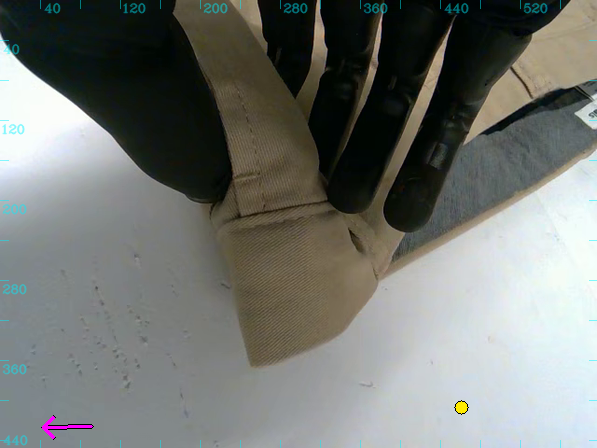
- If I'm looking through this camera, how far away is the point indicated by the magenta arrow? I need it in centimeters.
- about 9.7 cm
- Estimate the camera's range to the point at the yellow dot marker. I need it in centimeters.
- about 15.1 cm
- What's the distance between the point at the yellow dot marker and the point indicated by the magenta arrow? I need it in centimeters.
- about 14.8 cm
